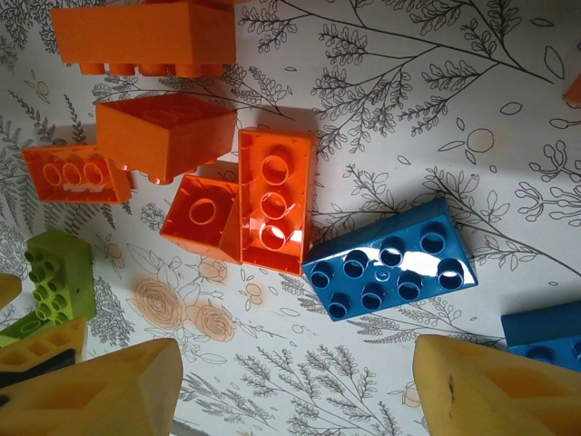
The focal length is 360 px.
If the photo is rotated 90 degrees clockwise, which ends up farther left: the green lego at 59,258 or the blue lego at 546,335?
=> the blue lego
Hauling the larger blue brick at 406,258 over to the blue lego at 546,335, which side of the larger blue brick at 406,258 is the trailing side, right or left?
=> left
Explaining to a person looking back at the camera: is the green lego at 59,258 on their right or left relative to the larger blue brick at 406,258?
=> right
Pick the item nearer the photo's right edge: the green lego at 59,258 or the blue lego at 546,335?
=> the blue lego
If a depth cutoff kept only the closer of the green lego at 59,258 and the blue lego at 546,335, would the green lego at 59,258 be kept?
=> no
If your eyes travel down the frame, which of the blue lego at 546,335 or the green lego at 59,258 is the final one they meet?
=> the blue lego
